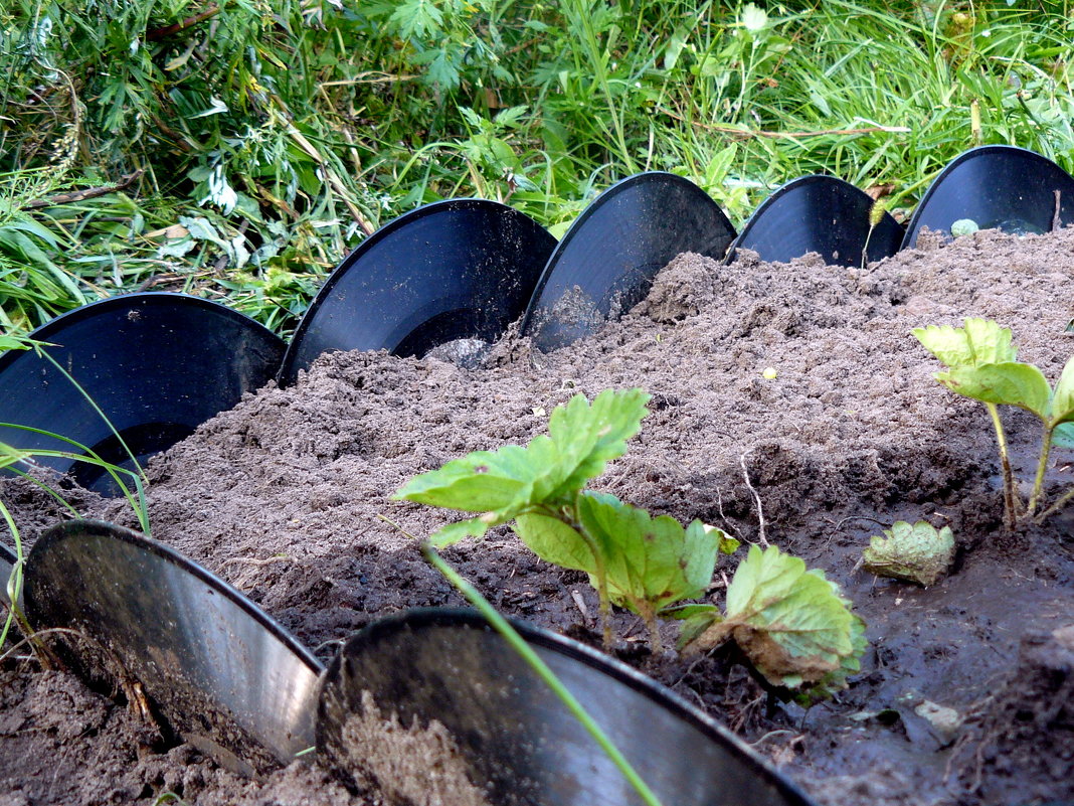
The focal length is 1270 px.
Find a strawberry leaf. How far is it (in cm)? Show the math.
Pixel: (788, 621)
Opposite edges: (732, 581), (855, 670)
Apparent span = √((855 - 732)² + (670 - 581)²) = 152 px
True span ≈ 8.3 cm
Distance from the camera = focal length · true span / apparent span = 1270 · 8.3 / 152 = 69.3 cm
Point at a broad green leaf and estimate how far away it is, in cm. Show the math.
Pixel: (535, 460)
Opposite edges: (397, 499), (645, 413)
Apparent span = √((645 - 397)² + (499 - 413)²) = 262 px
True span ≈ 12.8 cm
Distance from the camera = focal length · true span / apparent span = 1270 · 12.8 / 262 = 62.0 cm
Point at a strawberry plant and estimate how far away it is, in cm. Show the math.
Pixel: (647, 547)
Opposite edges: (470, 454), (856, 660)
Apparent span = √((856 - 470)² + (660 - 454)²) = 438 px
True span ≈ 23.8 cm
Distance from the camera = focal length · true span / apparent span = 1270 · 23.8 / 438 = 69.0 cm
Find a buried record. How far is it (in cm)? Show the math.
Pixel: (174, 643)
Opposite edges: (36, 543), (312, 740)
Apparent span = √((312 - 36)² + (740 - 543)²) = 339 px
True span ≈ 20.6 cm
Distance from the camera = focal length · true span / apparent span = 1270 · 20.6 / 339 = 77.2 cm
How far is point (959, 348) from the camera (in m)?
0.810
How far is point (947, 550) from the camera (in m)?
0.838
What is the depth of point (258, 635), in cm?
74.6
